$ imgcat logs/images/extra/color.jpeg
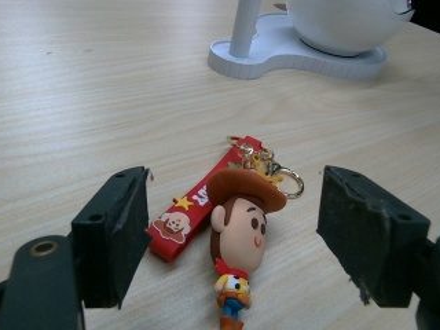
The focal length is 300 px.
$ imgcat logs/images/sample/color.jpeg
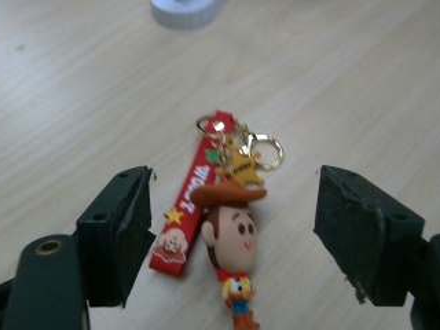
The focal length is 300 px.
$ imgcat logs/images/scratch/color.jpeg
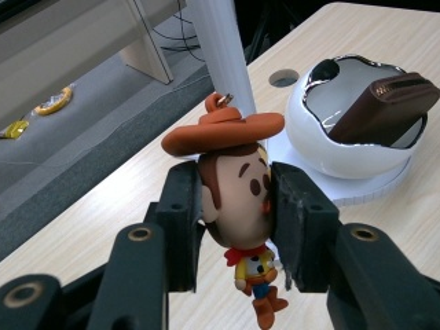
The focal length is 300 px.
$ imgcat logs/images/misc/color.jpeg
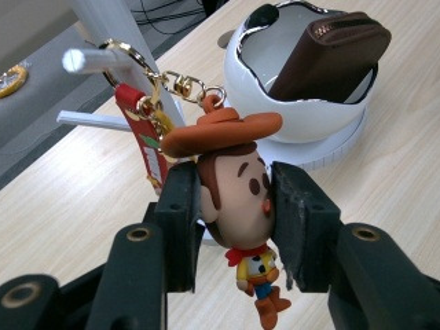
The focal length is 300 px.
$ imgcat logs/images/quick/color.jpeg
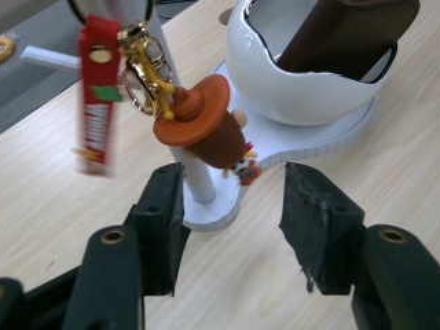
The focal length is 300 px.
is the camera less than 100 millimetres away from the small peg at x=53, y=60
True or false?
false

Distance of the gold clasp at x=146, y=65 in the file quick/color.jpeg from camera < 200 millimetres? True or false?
true

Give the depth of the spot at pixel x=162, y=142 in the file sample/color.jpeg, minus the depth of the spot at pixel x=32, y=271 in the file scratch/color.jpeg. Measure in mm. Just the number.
-175

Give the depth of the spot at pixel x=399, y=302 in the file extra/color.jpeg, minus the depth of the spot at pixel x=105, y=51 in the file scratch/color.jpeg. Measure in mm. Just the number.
-1455

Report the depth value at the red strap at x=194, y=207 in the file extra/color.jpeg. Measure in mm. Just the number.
147

